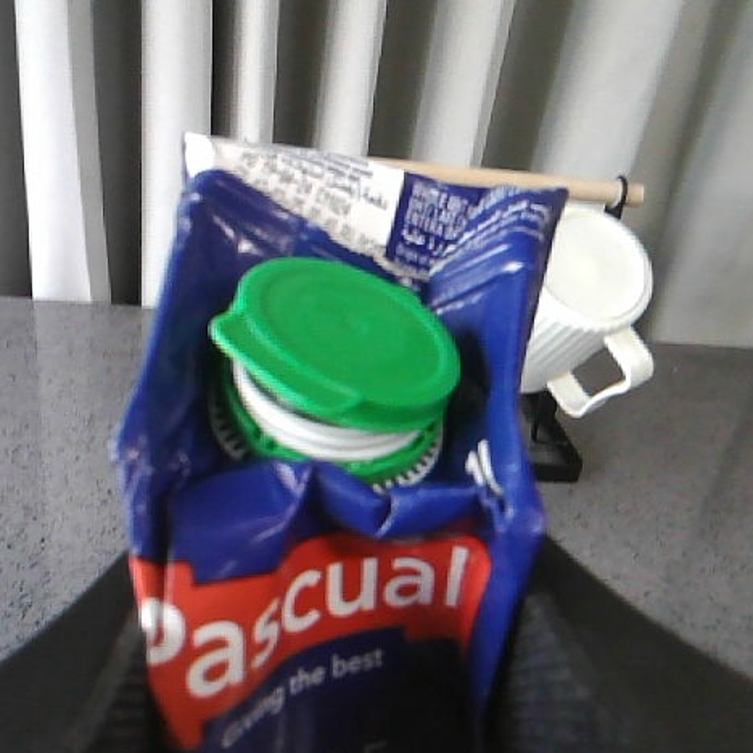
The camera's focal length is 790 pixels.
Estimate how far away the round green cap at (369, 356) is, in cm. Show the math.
Physical span ≈ 2.5 cm
Edges: (234, 300), (451, 391)
Span in the image = √((451 − 234)² + (391 − 300)²) = 235 px
Depth = focal length × physical span / span in the image = 790 × 2.5 / 235 = 8.4 cm
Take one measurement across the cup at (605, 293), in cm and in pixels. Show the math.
Physical span ≈ 11.4 cm
Edges: (577, 415), (622, 224)
Span in the image = √((622 − 577)² + (415 − 224)²) = 196 px
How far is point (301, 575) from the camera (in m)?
0.08
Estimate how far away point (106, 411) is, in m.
0.50
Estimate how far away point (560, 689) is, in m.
0.08
